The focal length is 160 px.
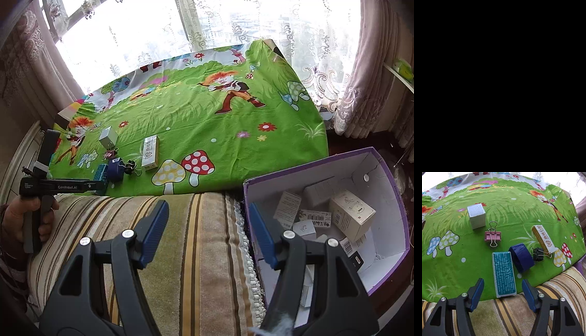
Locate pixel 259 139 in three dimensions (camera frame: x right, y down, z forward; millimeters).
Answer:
(90, -38, 276)

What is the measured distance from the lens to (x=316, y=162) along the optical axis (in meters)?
0.21

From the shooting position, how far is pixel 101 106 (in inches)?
23.10

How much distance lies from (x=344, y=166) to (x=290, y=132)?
13.6cm

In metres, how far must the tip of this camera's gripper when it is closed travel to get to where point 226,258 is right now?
0.06

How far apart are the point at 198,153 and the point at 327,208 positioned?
282 mm

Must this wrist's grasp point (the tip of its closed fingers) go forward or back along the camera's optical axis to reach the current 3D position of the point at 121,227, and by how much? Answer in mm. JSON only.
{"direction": "forward", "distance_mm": 24}

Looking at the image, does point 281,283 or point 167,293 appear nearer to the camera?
point 281,283

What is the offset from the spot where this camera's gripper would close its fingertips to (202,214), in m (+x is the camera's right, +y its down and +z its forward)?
(-0.010, 0.028, 0.054)

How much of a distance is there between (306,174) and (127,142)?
39.8 centimetres

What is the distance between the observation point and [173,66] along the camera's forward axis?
589mm

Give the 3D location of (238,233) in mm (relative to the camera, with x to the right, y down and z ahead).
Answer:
(36, 90, 178)

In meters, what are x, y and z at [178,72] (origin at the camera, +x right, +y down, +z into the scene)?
(-0.124, -0.357, 0.566)

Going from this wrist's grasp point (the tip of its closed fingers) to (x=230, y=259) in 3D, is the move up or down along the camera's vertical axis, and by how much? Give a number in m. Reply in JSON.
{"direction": "down", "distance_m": 0.061}

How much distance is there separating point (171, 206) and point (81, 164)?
0.37 metres

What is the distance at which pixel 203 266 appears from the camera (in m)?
0.12

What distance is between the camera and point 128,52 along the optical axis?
0.56 m

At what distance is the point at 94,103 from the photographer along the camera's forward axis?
0.59 metres

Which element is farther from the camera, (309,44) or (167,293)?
(309,44)

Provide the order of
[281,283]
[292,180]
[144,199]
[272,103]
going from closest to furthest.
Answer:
[281,283], [144,199], [292,180], [272,103]

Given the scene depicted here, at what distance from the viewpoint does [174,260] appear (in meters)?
0.12

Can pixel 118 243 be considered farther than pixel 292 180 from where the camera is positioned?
No

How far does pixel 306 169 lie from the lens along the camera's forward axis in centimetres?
22.5

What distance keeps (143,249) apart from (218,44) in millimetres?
768

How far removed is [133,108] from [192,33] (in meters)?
0.42

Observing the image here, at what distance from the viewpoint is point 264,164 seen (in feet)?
0.80

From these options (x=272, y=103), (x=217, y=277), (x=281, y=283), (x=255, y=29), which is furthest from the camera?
(x=255, y=29)
